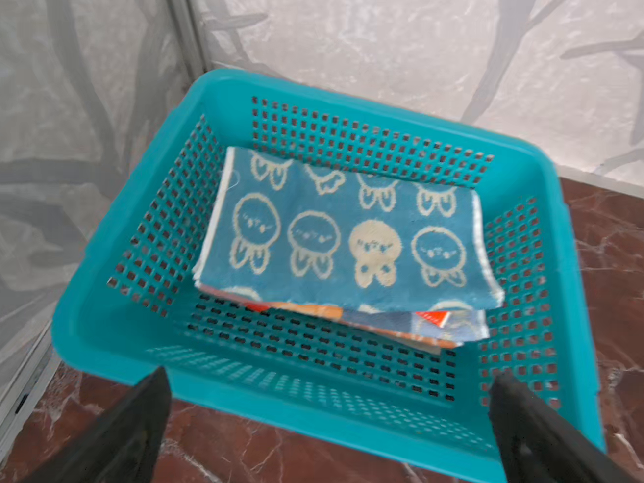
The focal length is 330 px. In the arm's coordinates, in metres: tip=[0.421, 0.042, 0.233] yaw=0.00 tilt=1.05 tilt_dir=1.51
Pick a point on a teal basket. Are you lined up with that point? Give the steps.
Teal basket: pixel (141, 332)
Spot straight below the gripper: (305, 417)
Gap right in the image ≈ -0.126 m
Gap up in the image ≈ 0.057 m
Image right, in the arm's axes = (cos(yaw), sin(yaw)) = (cos(0.00), sin(0.00)) = (1.000, 0.000)
Image up, in the arm's axes = (-sin(yaw), cos(yaw)) = (0.000, 1.000)
Move = gap right × image right + gap up × image up = -0.126 × (1.000, 0.000) + 0.057 × (0.000, 1.000) = (-0.126, 0.057) m
Target = tip + move = (0.421, 0.042) + (-0.126, 0.057) = (0.295, 0.099) m
Length of the move = √((-0.126)² + 0.057²) = 0.138 m
Lined up (within 0.02 m)? 0.138 ≥ 0.02, so no
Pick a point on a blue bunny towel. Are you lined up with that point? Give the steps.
Blue bunny towel: pixel (318, 236)
Spot straight below the gripper: (305, 417)
Gap right in the image ≈ 0.011 m
Gap up in the image ≈ 0.141 m
Image right, in the arm's axes = (cos(yaw), sin(yaw)) = (cos(0.00), sin(0.00)) = (1.000, 0.000)
Image up, in the arm's axes = (-sin(yaw), cos(yaw)) = (0.000, 1.000)
Move = gap right × image right + gap up × image up = 0.011 × (1.000, 0.000) + 0.141 × (0.000, 1.000) = (0.011, 0.141) m
Target = tip + move = (0.421, 0.042) + (0.011, 0.141) = (0.432, 0.183) m
Length of the move = √(0.011² + 0.141²) = 0.141 m
Lined up (within 0.02 m)? 0.141 ≥ 0.02, so no
